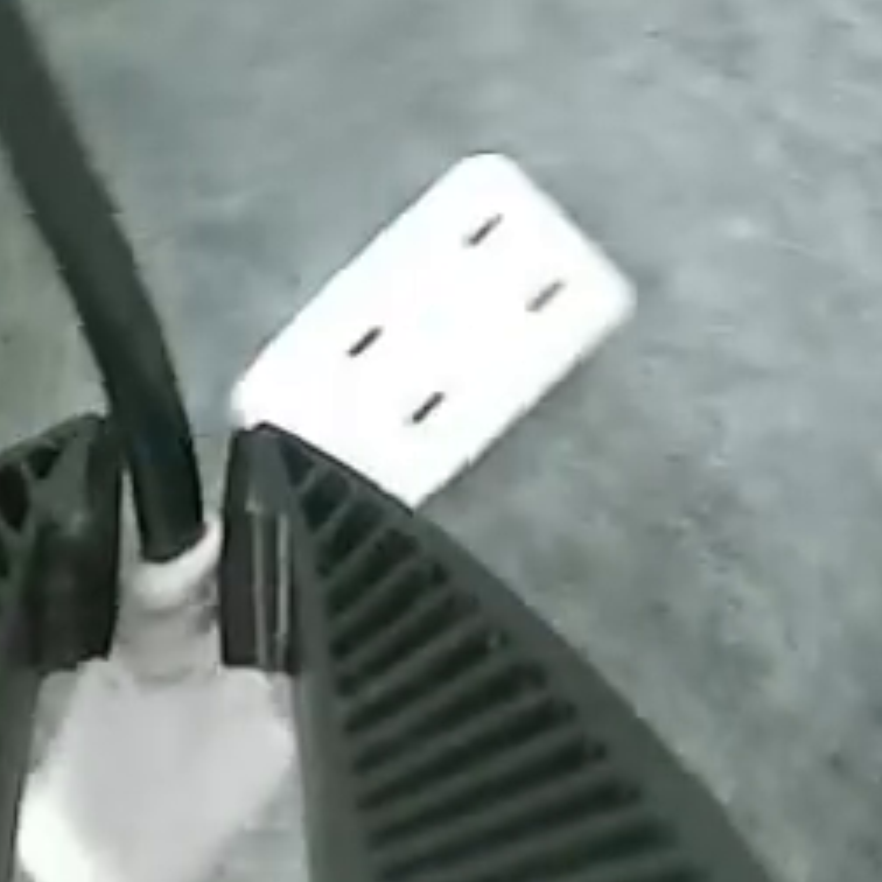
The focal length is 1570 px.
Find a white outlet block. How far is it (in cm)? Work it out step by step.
Pixel: (435, 330)
Endpoints: (350, 264), (505, 430)
Size in pixels = √((505 - 350)² + (430 - 264)²) = 227 px
Actual size ≈ 3.0 cm
Distance from the camera = focal length × actual size / size in pixels = 1570 × 3.0 / 227 = 20.7 cm
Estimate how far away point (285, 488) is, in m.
0.12
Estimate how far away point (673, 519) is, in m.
0.23
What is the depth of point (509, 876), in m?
0.09
